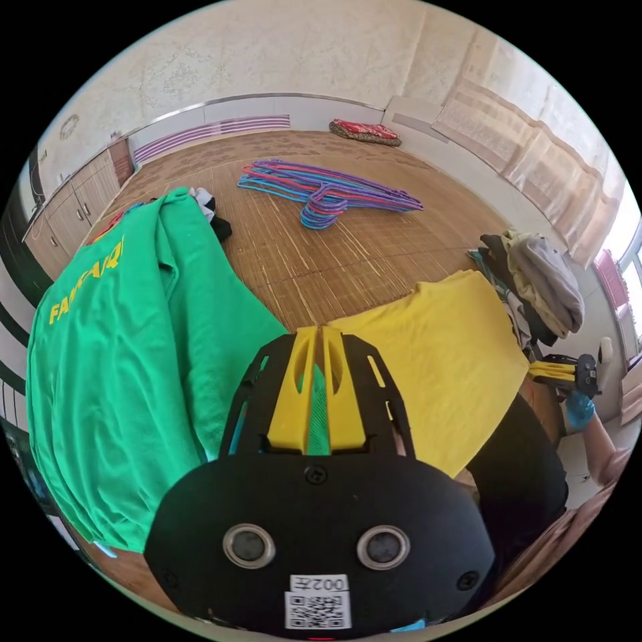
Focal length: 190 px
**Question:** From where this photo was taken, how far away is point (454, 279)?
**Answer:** About 310 mm

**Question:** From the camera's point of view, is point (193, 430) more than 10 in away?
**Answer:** No

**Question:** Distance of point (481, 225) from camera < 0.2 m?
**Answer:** No

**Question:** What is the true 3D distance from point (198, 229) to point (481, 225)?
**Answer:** About 978 mm

